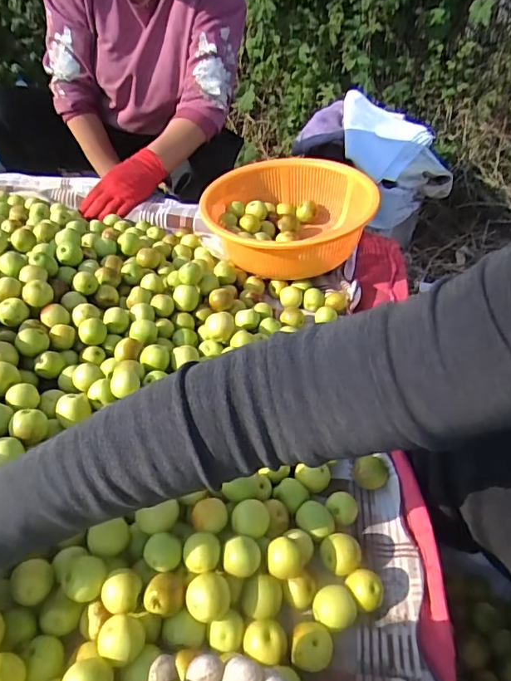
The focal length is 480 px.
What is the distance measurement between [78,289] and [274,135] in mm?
1580

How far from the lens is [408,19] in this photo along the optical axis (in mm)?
1726

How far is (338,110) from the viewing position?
5.400 ft

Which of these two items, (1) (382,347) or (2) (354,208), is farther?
(2) (354,208)

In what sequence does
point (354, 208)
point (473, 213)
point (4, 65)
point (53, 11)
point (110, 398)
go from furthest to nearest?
point (4, 65)
point (473, 213)
point (53, 11)
point (354, 208)
point (110, 398)

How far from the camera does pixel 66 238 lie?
26.44 inches

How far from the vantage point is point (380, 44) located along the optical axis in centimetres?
176.8

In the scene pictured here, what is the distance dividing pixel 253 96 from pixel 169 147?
117.6 centimetres

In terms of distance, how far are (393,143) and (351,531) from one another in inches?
51.54

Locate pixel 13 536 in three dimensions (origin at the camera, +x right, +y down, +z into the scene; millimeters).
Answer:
(-150, 122, 300)

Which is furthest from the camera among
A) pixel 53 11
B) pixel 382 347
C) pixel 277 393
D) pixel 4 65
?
pixel 4 65

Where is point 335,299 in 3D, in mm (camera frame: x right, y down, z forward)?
(114, -59, 690)

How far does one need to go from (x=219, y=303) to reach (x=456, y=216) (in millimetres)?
1488

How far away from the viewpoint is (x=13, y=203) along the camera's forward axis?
85.3cm

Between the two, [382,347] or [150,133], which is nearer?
[382,347]

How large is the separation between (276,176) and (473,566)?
2.141ft

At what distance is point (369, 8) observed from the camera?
168.0 centimetres

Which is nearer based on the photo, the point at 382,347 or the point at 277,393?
the point at 382,347

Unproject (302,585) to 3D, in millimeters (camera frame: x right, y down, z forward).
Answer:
(39, 203, 396)

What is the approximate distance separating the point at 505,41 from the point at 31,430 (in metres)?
2.145

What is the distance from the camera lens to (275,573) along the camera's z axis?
0.389 metres

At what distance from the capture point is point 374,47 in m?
1.771

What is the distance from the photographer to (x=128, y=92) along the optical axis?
103.6 centimetres
